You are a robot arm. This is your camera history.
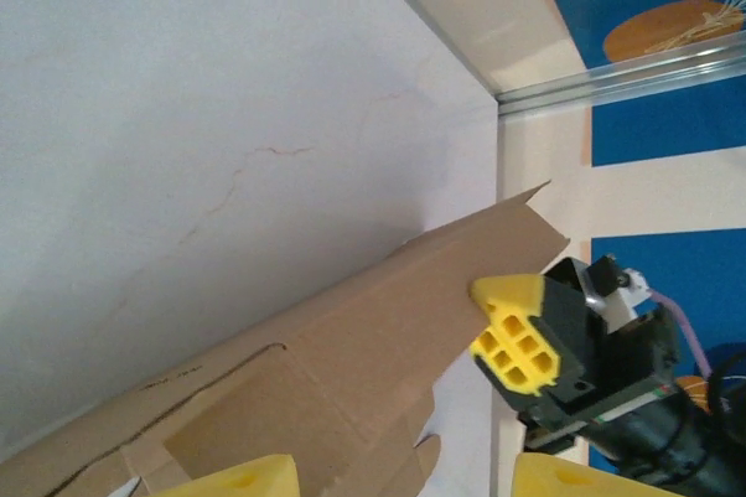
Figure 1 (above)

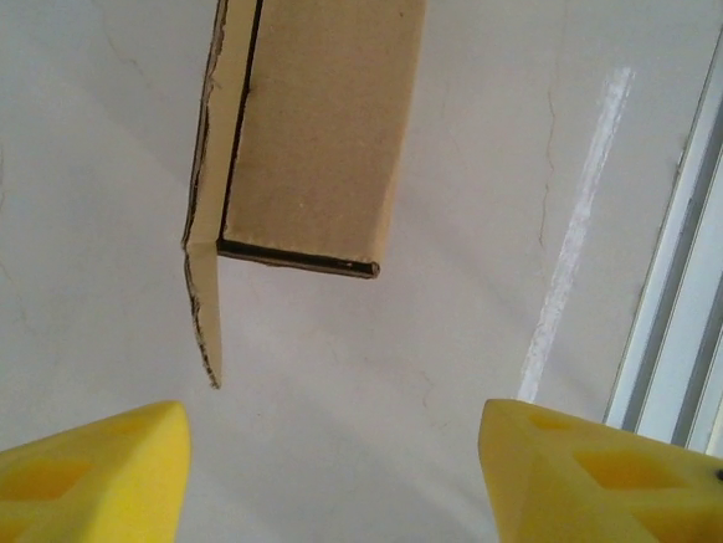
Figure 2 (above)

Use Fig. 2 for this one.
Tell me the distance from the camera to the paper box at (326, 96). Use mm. 151
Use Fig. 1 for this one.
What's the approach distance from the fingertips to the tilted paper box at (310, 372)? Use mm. 76
